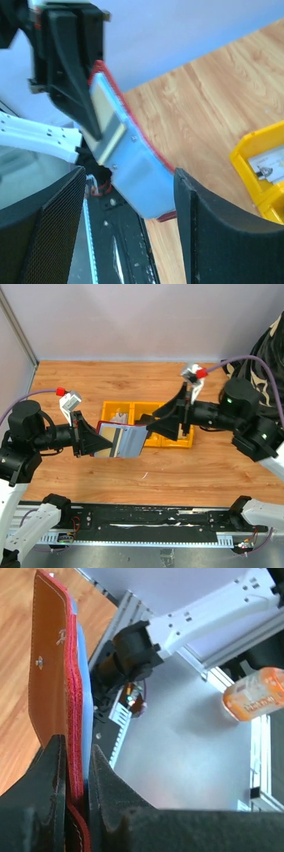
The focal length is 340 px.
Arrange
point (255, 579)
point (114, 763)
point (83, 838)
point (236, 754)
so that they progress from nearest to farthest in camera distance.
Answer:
point (83, 838)
point (255, 579)
point (114, 763)
point (236, 754)

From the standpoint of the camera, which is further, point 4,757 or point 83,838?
point 4,757

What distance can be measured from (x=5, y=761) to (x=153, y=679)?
41.8 centimetres

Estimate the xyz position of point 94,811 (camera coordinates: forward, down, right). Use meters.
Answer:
(0.081, 0.024, -0.011)

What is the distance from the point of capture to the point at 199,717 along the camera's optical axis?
86.0 centimetres

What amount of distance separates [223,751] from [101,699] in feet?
1.248

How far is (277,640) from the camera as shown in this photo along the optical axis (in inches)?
103.53

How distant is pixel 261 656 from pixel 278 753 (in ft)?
3.239

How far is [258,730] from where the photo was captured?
1039mm

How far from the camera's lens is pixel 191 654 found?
0.946m

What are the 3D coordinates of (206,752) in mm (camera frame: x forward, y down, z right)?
(821, 99, 144)

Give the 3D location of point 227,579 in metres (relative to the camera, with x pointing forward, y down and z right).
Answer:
(0.821, -0.302, 0.194)

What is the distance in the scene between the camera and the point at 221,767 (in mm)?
840

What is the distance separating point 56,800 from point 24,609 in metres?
0.601

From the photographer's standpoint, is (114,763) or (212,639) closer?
(114,763)

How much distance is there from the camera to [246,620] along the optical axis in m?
0.868

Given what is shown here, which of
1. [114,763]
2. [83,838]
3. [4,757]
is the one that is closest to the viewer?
[83,838]

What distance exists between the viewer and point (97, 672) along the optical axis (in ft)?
2.130

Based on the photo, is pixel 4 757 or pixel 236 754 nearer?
pixel 4 757

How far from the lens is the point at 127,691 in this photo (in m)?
0.713

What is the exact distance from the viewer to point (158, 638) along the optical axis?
56.7cm

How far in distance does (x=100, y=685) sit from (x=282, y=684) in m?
0.457

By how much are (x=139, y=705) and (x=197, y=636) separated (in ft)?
0.672
